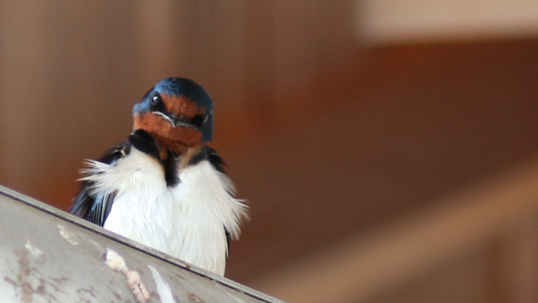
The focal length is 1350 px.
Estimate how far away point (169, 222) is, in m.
0.413
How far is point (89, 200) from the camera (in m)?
0.439
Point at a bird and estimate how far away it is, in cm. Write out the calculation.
Position in the image: (167, 181)
Edge pixels: (151, 88), (181, 258)
Apparent size = √((181 - 151)² + (258 - 88)²) = 173 px
Actual size ≈ 5.4 cm
Distance = focal length · actual size / apparent size = 1350 · 5.4 / 173 = 42.1 cm
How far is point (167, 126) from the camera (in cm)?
42.0
